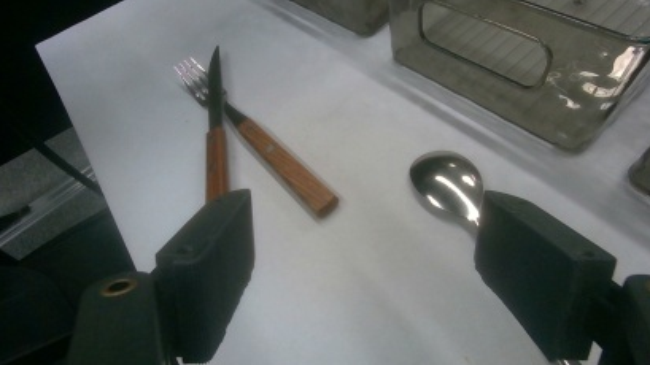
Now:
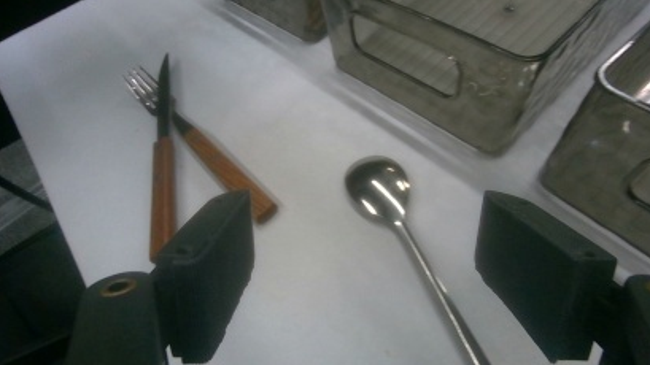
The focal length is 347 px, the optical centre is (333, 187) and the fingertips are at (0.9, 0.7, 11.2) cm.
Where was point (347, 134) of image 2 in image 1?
[409, 127]
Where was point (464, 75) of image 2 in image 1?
[552, 63]
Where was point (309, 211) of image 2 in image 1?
[371, 206]
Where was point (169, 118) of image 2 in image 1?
[221, 109]
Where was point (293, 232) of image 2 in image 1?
[355, 227]
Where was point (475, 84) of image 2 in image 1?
[562, 74]
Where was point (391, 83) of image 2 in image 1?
[457, 75]
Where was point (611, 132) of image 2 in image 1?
out of view
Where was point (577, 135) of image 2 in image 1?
out of view
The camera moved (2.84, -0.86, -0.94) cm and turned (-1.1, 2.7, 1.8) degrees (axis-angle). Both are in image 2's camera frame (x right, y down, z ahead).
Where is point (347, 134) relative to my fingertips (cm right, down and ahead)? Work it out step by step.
In image 1: (409, 127)
Lens distortion: small
With the camera's turn undone = (409, 127) rotated by (1.1, -2.7, -1.8) degrees = (390, 119)
Disparity in x = 390 - 347 = 43 px
Pixels from centre = 390 - 333 = 57 px
Depth = (focal length * move right - pixels from centre * move ahead) / disparity = (347 * 2.84 - 57 * (-0.94)) / 43 = (985.48 - (-53.58)) / 43 = 1039.06 / 43 = 24.2 cm
Right of the camera = (x - centre x) * depth / focal length = (347 - 333) * 24.2 / 347 = 1.0 cm
Down from the camera = (y - centre y) * depth / focal length = (134 - 187) * 24.2 / 347 = -3.7 cm
Offset = (right, down, depth) - fingertips = (1.0, -3.7, 24.2) - (0.9, 0.7, 11.2) = (0.1, -4.4, 13.0) cm
Would closing now pinch that exact spot? no
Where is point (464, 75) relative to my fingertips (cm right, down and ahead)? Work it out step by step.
In image 1: (552, 63)
Lens distortion: small
With the camera's turn undone = (552, 63) rotated by (1.1, -2.7, -1.8) degrees = (527, 53)
Disparity in x = 527 - 464 = 63 px
Pixels from centre = 527 - 333 = 194 px
Depth = (focal length * move right - pixels from centre * move ahead) / disparity = (347 * 2.84 - 194 * (-0.94)) / 63 = (985.48 - (-182.36)) / 63 = 1167.84 / 63 = 18.5 cm
Right of the camera = (x - centre x) * depth / focal length = (464 - 333) * 18.5 / 347 = 7.0 cm
Down from the camera = (y - centre y) * depth / focal length = (75 - 187) * 18.5 / 347 = -6.0 cm
Offset = (right, down, depth) - fingertips = (7.0, -6.0, 18.5) - (0.9, 0.7, 11.2) = (6.1, -6.7, 7.3) cm
Would closing now pinch that exact spot? no
